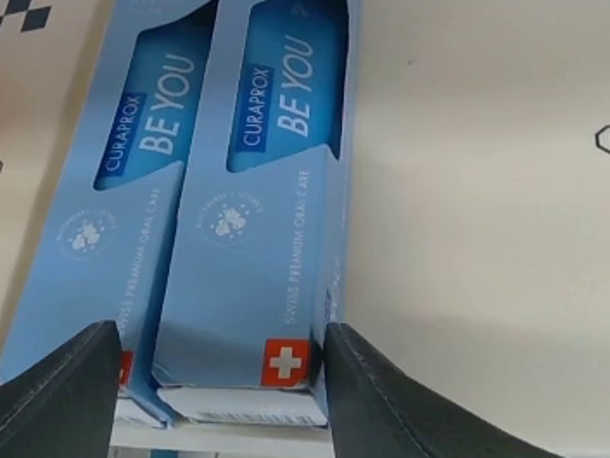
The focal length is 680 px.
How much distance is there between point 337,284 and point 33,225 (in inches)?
4.37

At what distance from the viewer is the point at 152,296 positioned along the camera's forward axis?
0.521 feet

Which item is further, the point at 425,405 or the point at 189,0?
the point at 189,0

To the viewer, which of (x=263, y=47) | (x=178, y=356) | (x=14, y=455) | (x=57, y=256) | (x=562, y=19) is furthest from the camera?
(x=562, y=19)

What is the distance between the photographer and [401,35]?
0.753 feet

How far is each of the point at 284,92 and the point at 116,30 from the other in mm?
66

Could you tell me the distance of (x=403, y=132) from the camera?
0.210 m

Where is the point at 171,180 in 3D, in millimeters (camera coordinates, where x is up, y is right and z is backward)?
(13, -35, -176)

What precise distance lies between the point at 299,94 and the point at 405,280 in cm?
5.8

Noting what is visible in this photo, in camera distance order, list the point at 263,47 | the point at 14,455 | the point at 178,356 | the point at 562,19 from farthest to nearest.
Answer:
the point at 562,19
the point at 263,47
the point at 178,356
the point at 14,455

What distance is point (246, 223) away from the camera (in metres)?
0.163

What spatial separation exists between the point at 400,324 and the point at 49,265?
9.2cm

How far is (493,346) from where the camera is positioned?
0.169 meters

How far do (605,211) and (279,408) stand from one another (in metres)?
0.100

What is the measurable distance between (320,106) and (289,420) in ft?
0.275

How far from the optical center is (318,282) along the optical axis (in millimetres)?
152

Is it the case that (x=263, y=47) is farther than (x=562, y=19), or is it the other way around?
(x=562, y=19)

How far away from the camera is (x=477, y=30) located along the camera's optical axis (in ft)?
0.733

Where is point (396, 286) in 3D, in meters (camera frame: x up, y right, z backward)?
(-0.015, 0.024, -0.182)

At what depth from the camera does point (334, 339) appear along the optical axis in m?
0.128

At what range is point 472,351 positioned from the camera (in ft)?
0.554

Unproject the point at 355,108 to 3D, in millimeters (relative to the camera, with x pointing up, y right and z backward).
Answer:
(38, 15, -215)

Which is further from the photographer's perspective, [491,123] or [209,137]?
[491,123]
